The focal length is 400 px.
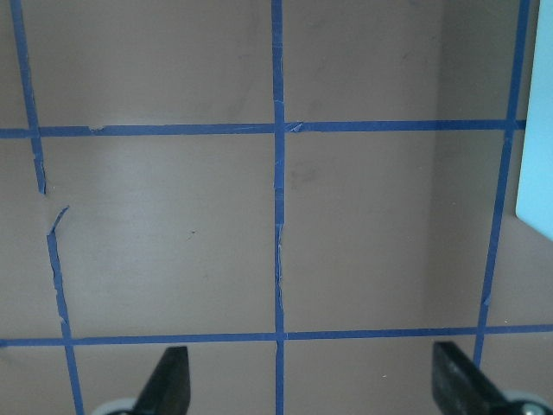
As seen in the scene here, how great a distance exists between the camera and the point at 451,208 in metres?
0.435

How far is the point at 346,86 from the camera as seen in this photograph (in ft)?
1.305

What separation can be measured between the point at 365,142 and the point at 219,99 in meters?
0.154

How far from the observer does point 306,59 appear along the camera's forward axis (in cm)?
39.0

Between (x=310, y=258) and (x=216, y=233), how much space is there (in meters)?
0.107

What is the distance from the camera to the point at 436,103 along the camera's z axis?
0.404 metres

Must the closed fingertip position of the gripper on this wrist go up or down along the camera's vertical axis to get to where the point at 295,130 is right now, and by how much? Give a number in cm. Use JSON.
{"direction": "up", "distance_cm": 13.5}

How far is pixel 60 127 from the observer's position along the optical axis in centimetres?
40.2

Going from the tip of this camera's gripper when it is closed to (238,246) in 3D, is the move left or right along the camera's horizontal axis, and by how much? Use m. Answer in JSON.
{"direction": "left", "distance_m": 0.055}

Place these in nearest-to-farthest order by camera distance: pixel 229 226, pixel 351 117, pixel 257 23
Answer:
pixel 257 23 < pixel 351 117 < pixel 229 226

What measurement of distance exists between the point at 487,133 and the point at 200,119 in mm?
294

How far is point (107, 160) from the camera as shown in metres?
0.412

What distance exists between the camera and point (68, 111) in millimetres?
398

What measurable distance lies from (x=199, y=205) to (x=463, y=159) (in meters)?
0.282

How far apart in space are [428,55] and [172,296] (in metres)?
0.370

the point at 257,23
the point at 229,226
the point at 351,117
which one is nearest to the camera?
the point at 257,23

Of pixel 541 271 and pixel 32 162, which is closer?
pixel 32 162

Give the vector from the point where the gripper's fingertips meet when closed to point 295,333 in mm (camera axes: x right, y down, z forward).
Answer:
(9, 90, 312)

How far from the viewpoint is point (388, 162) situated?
0.420 m

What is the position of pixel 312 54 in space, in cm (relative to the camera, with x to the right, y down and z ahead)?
(3.3, -14.8, 38.9)

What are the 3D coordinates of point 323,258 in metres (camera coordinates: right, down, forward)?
(0.050, 0.057, 0.447)

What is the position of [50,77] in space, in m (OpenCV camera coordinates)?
(-0.221, -0.126, 0.389)

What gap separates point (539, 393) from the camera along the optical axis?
0.505m

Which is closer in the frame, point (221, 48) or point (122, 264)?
point (221, 48)

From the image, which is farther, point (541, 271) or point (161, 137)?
point (541, 271)

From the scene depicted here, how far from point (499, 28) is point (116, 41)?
368 mm

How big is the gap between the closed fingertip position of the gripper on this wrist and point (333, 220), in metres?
0.283
